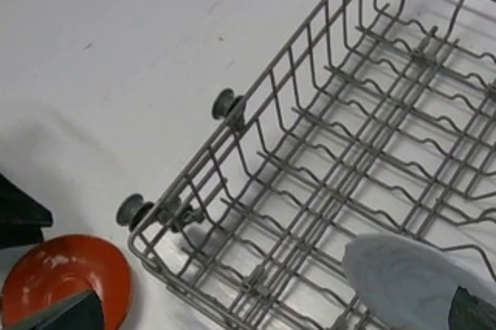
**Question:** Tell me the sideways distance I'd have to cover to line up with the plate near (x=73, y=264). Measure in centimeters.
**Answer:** It comes to 19.4 centimeters to the left.

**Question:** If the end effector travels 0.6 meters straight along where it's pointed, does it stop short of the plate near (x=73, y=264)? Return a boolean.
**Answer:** False

